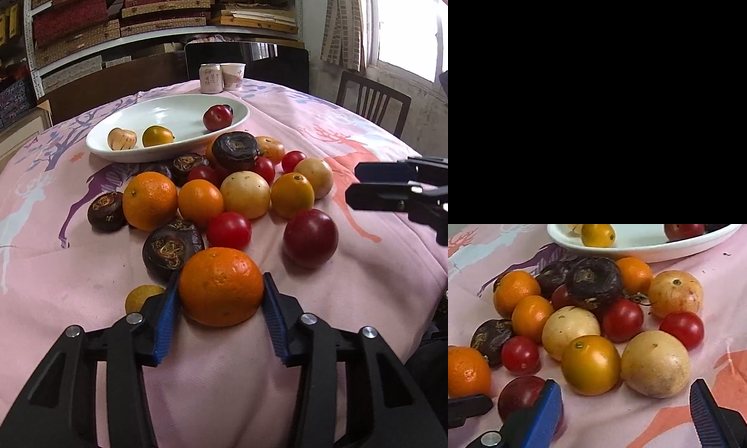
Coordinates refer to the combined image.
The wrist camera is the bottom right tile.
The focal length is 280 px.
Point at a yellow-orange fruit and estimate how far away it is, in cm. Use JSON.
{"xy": [591, 365], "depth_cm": 15.8}
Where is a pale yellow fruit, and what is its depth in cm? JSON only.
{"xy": [655, 364], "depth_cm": 14.8}
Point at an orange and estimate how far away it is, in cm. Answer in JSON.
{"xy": [464, 372], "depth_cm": 16.4}
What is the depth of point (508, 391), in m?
0.14
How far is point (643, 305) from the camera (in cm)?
22.8
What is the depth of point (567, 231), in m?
0.34
